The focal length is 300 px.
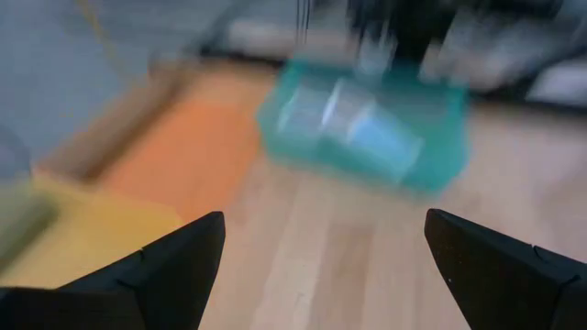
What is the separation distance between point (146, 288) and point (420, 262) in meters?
0.307

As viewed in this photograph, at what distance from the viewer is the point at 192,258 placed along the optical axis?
3.20 inches

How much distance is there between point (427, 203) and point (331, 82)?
0.254 m

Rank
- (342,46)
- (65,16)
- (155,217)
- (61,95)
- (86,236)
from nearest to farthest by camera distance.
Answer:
(155,217) < (86,236) < (342,46) < (61,95) < (65,16)

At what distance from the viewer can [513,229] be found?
1.129ft

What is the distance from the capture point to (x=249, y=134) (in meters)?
0.453

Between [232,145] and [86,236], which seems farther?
[232,145]

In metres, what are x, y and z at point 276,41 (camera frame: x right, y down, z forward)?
(-0.045, -0.292, 0.684)

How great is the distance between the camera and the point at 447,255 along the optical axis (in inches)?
3.68

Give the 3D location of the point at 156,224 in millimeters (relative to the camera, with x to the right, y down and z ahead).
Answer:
(-129, 52, 274)

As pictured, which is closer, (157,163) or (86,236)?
(86,236)

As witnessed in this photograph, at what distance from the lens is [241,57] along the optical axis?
60.9cm

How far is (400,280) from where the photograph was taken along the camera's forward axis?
11.66 inches

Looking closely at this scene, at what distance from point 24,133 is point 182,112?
5.588 feet

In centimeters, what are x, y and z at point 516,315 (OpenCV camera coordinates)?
(5.1, 3.4, 6.8)

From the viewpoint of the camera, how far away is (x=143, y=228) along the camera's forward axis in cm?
28.9

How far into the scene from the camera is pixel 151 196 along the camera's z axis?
363 millimetres

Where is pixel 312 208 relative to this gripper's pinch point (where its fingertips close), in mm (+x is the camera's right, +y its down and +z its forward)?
(9, 30, 249)

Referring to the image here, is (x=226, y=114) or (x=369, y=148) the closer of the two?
(x=369, y=148)

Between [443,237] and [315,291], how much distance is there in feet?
0.710

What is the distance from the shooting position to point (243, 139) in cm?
44.4

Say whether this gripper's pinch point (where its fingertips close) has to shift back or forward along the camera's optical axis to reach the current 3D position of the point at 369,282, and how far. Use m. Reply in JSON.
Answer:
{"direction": "forward", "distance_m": 0.184}

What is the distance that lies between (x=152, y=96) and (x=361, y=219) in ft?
1.154

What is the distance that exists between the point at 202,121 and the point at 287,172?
17.6 centimetres

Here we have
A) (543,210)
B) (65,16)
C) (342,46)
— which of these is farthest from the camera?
(65,16)

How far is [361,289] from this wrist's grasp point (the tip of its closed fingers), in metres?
0.212

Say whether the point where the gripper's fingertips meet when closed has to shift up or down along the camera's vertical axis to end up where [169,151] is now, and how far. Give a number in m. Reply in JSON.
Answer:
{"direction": "up", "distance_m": 0.042}
